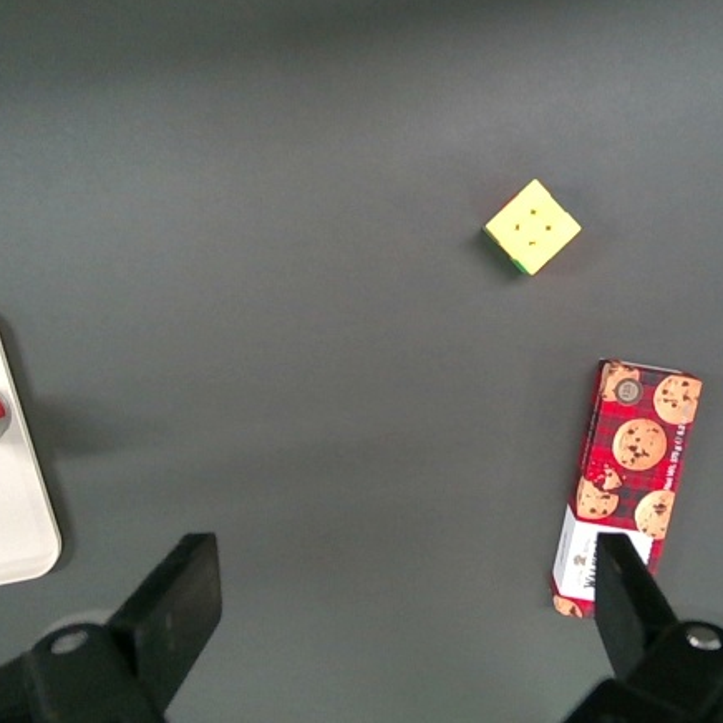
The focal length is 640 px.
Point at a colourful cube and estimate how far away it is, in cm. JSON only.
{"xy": [529, 226], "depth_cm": 52.4}
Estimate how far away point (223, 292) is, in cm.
58.5
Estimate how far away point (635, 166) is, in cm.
57.4
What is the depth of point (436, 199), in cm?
57.6
